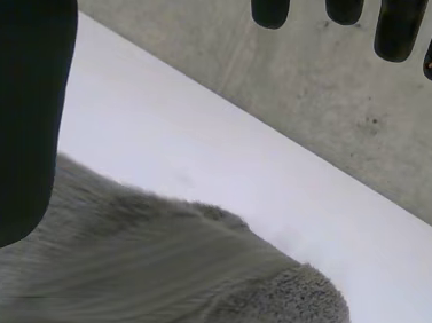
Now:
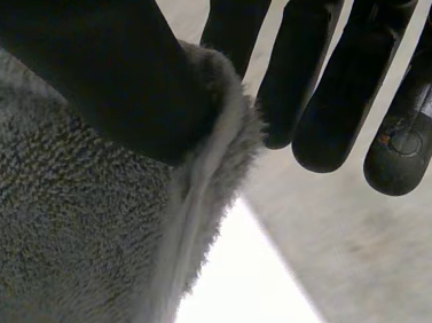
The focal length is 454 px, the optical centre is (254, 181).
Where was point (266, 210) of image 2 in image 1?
[407, 191]
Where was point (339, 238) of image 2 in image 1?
out of view
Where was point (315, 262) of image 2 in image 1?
out of view
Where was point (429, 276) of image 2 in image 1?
out of view
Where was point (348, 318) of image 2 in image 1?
out of view
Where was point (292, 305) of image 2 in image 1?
out of view
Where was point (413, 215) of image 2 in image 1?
out of view
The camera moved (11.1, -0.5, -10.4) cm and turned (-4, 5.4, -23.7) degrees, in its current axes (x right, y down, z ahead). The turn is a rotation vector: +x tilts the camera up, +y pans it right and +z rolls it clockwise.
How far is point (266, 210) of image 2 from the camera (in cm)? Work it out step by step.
Match in image 1: (407, 191)
Lens distortion: small
With the camera's turn undone = (407, 191) rotated by (4, -5.4, 23.7) degrees = (351, 211)
Disparity in x = 351 - 266 = 85 px
Pixels from centre = 351 - 254 = 97 px
Depth = (focal length · move right - pixels from centre · move ahead) / disparity = (454 · 11.1 - 97 · (-10.4)) / 85 = (5039.4 - (-1008.8)) / 85 = 6048.2 / 85 = 71.2 cm
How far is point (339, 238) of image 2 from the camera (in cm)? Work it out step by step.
Match in image 1: out of view, so can't triangulate
Depth ≈ 65.9 cm
